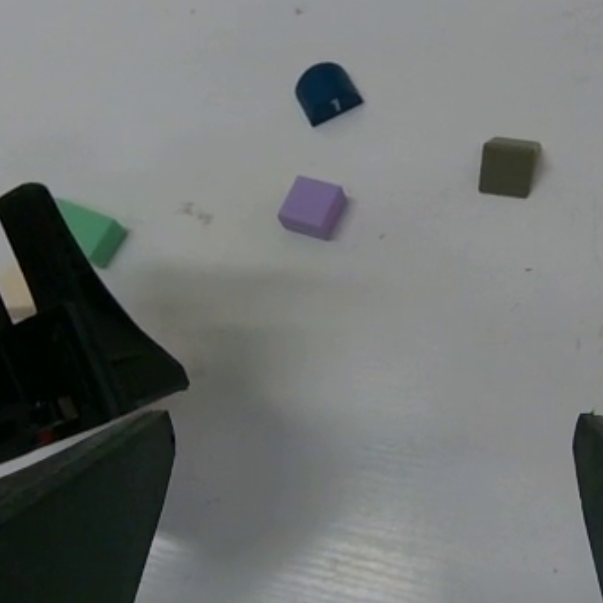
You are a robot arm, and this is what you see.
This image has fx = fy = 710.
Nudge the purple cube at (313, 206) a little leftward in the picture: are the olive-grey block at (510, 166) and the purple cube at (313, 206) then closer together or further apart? further apart
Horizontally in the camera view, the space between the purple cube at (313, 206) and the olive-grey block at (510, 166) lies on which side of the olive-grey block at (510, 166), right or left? left
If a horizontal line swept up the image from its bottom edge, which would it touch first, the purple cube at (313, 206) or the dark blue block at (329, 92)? the purple cube
